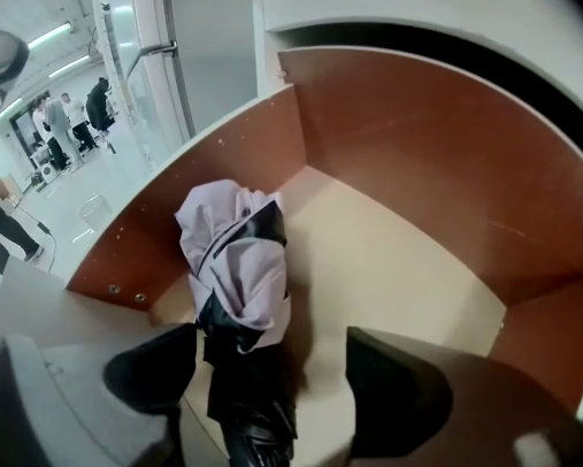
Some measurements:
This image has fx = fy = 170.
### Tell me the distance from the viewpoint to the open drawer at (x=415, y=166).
~4.4 inches

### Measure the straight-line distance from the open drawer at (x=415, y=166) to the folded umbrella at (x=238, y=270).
~5.6 inches

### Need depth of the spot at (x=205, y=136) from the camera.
~4.2 inches

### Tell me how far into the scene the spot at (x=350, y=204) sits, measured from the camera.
~6.8 inches

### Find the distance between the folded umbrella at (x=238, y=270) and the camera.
~3.5 inches

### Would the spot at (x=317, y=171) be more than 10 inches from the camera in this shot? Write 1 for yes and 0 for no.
0

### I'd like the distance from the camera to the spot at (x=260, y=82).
~5.0 inches

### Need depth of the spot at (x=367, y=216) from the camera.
~6.4 inches

